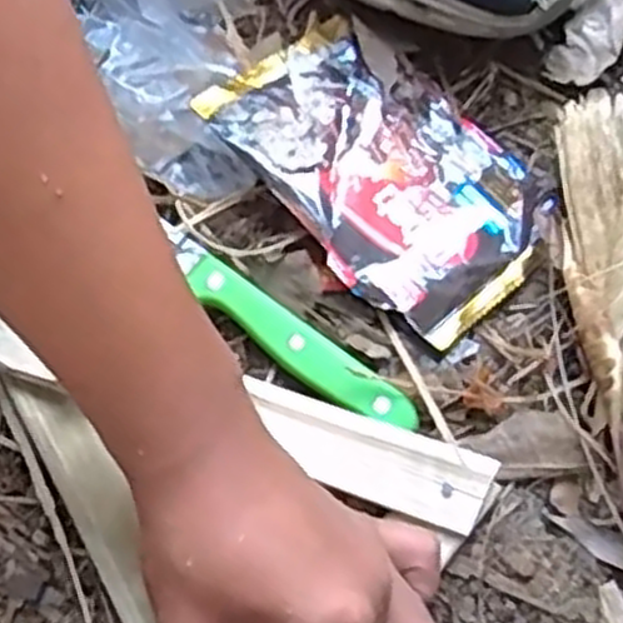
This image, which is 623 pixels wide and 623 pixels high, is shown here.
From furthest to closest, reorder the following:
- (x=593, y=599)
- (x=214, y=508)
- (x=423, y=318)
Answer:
(x=423, y=318)
(x=593, y=599)
(x=214, y=508)

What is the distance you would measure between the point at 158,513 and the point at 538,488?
158mm

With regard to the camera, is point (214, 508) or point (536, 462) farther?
point (536, 462)

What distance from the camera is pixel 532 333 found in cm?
40.0

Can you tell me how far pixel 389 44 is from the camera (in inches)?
17.16

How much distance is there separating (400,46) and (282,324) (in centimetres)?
14.7

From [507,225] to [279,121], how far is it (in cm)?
11.2

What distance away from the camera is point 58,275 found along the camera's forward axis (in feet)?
0.889

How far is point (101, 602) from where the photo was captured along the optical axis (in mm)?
363

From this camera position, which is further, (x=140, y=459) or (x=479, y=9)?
(x=479, y=9)

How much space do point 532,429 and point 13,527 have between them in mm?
218

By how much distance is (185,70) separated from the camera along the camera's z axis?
429 mm

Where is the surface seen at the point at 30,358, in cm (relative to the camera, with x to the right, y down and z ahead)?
(-11.6, 2.0, 38.6)

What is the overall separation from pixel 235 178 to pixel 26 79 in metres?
0.178

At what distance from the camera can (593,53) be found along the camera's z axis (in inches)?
16.99

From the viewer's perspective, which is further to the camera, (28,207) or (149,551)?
(149,551)

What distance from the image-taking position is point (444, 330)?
1.297 ft

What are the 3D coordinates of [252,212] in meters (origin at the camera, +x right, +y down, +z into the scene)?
(-0.027, -0.046, 0.430)

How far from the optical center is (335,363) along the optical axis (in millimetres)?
384

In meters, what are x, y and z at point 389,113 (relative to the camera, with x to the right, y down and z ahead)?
(0.036, -0.091, 0.426)

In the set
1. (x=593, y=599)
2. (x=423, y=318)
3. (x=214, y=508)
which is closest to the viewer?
(x=214, y=508)

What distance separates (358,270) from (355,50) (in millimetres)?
113

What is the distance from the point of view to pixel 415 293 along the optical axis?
15.60 inches
